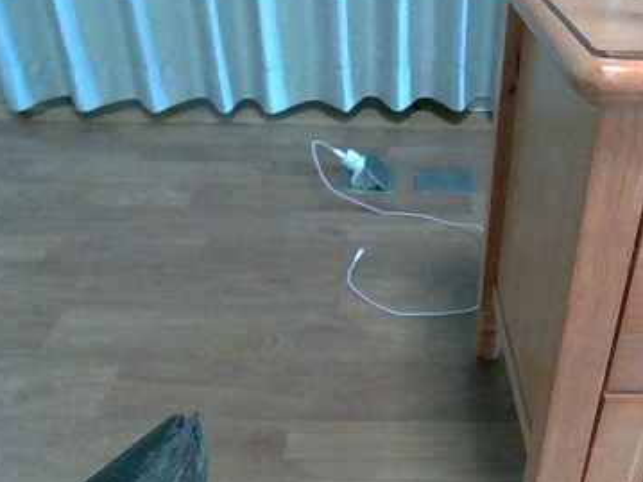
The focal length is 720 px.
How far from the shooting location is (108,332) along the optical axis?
3.481 ft

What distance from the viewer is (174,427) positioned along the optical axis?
0.306ft

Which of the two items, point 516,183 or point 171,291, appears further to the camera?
point 171,291

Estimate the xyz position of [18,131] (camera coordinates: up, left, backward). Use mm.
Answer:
(249, 694, -1782)

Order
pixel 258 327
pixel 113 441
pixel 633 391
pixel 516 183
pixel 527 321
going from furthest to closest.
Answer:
1. pixel 258 327
2. pixel 113 441
3. pixel 516 183
4. pixel 527 321
5. pixel 633 391

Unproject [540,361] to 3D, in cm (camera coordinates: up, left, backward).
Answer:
(-9.6, -17.5, -55.2)

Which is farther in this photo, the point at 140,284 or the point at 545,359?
the point at 140,284

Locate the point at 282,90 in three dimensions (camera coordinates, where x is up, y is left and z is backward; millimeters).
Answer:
(360, 90, -1786)

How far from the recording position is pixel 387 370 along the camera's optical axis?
95.0 centimetres

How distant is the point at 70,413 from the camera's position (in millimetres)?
915

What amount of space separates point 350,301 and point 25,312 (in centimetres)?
47.8

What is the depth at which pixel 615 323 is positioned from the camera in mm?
459

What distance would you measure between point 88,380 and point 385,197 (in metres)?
0.677

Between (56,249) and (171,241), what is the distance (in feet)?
0.617

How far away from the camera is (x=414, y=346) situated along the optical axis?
3.245 ft

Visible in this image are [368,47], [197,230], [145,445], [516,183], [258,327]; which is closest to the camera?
[145,445]

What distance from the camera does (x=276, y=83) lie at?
69.78 inches

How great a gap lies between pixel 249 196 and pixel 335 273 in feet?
1.140

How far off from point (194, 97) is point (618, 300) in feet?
4.977

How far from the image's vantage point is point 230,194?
1446mm

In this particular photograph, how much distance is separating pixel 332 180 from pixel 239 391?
0.661m

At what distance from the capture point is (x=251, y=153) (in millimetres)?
1630

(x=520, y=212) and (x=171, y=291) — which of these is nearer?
(x=520, y=212)
